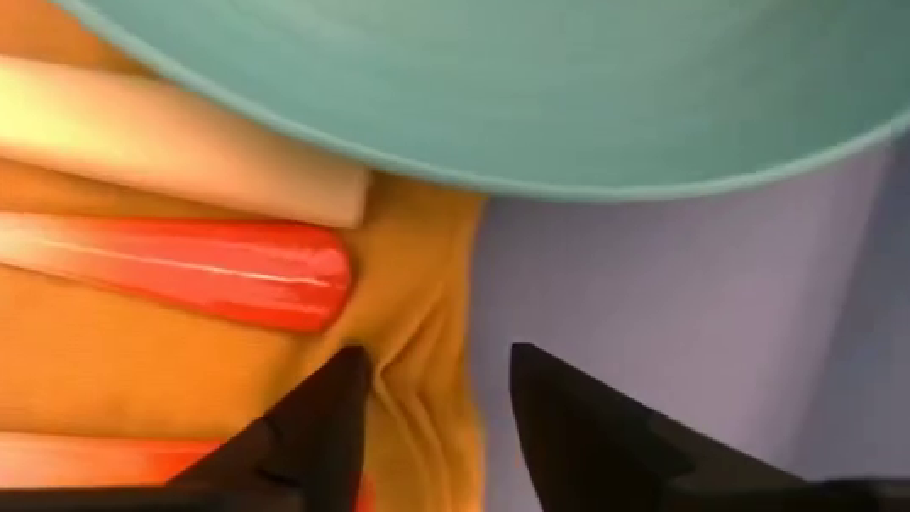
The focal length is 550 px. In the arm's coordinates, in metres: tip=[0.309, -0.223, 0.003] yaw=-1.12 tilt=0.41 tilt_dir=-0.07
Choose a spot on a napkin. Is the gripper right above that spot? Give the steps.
Napkin: pixel (410, 295)
Where the gripper would land: (431, 362)
Error right in the picture ≈ -0.005 m
Error up in the picture ≈ 0.013 m
Picture right, in the arm's axes = (cos(yaw), sin(yaw)) = (cos(-1.12), sin(-1.12)) = (0.436, -0.900)
Picture up, in the arm's axes = (-sin(yaw), cos(yaw)) = (0.900, 0.436)
Move = error right × picture right + error up × picture up = -0.005 × (0.436, -0.900) + 0.013 × (0.900, 0.436) = (0.010, 0.010) m
New position = tip + move = (0.309, -0.223) + (0.010, 0.010) = (0.319, -0.213) m
Length of the move = √(0.010² + 0.010²) = 0.014 m
Lined up (within 0.02 m)? 0.014 < 0.02, so yes
